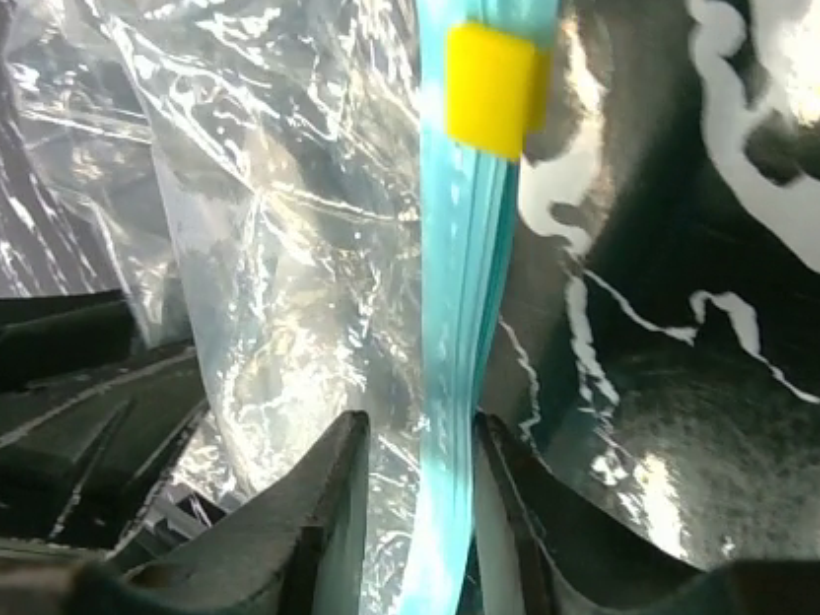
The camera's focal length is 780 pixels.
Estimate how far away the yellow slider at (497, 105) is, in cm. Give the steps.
Real span ≈ 1.8 cm
Edges: (497, 30), (497, 156)
Apparent span = 156 - 30 = 126 px
Distance = focal length * real span / apparent span = 780 * 1.8 / 126 = 11.1 cm
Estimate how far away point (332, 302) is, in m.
0.175
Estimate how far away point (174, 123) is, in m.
0.172
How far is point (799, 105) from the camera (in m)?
0.100
